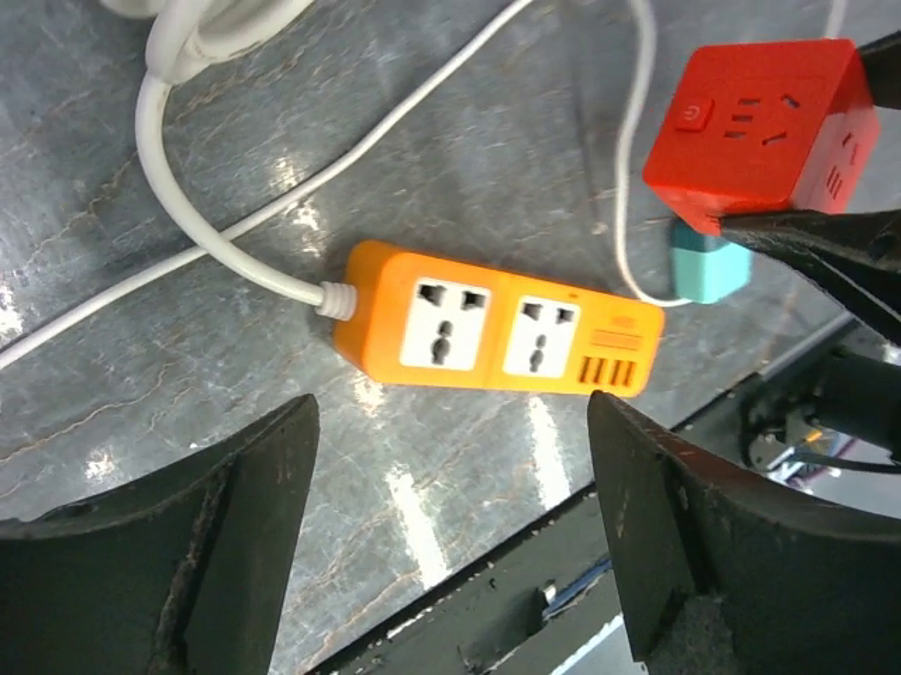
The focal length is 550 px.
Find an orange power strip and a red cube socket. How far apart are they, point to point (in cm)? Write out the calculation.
Orange power strip: at (439, 322), depth: about 20.8 cm
Red cube socket: at (770, 130), depth: about 19.4 cm
Offset in the image plane: about 13.6 cm
Depth offset = 20.8 - 19.4 = 1.4 cm
Total distance = sqrt(offset in the image plane^2 + depth offset^2) = sqrt(13.6^2 + 1.4^2) = 13.7 cm
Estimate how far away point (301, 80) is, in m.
0.189
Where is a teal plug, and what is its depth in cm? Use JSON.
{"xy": [711, 266], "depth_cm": 29.6}
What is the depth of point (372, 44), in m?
0.198
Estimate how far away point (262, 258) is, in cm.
19.8
